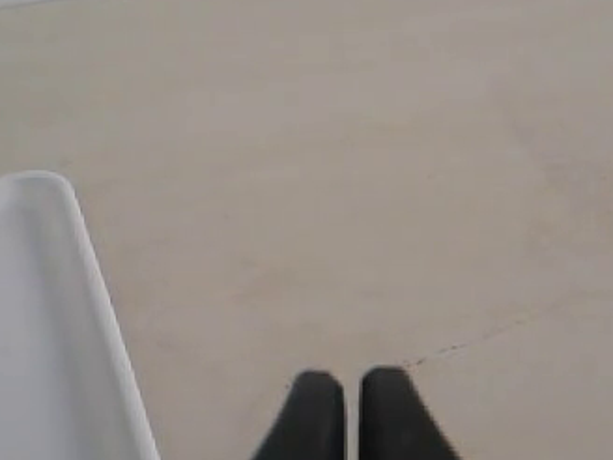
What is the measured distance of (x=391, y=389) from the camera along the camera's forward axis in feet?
0.368

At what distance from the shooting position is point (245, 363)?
14.17 inches

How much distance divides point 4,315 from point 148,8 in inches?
11.62

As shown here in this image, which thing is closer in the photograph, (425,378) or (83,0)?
(425,378)

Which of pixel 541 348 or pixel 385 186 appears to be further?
pixel 385 186

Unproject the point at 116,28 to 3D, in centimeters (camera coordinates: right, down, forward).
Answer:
(-12.6, -13.4, 61.8)

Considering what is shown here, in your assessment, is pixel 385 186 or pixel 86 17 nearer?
pixel 385 186

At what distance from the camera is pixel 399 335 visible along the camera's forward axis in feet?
1.178

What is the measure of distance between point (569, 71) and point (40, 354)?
308mm

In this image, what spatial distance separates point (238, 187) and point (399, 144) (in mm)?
84

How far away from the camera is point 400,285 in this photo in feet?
1.253

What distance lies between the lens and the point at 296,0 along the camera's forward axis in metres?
0.617

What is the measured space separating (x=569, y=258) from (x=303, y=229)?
0.389 ft

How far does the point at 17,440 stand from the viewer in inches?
13.91

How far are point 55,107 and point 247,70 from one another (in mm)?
114

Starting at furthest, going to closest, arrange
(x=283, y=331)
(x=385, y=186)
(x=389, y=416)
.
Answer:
(x=385, y=186)
(x=283, y=331)
(x=389, y=416)

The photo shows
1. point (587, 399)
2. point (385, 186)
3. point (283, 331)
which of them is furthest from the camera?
point (385, 186)

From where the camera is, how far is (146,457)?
331 millimetres

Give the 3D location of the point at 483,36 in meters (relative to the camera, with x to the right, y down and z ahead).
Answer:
(0.106, -0.116, 0.542)

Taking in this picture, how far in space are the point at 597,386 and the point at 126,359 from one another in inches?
7.05

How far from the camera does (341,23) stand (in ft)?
1.914

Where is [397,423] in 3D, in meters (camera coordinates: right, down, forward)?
(0.010, 0.021, 0.101)

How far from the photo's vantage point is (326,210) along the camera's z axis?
16.90 inches
